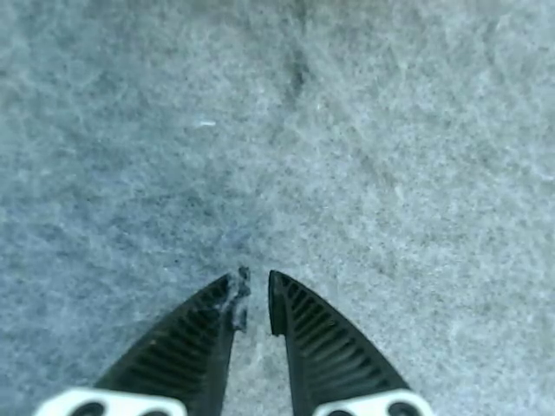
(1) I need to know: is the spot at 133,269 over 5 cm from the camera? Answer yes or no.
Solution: Yes
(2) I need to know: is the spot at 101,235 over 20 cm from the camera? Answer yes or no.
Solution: No
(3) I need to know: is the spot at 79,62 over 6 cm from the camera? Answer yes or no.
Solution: Yes
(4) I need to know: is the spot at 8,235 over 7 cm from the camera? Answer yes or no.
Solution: Yes
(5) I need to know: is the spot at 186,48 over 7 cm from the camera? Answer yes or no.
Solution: Yes
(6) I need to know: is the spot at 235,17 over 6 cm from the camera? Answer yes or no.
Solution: Yes
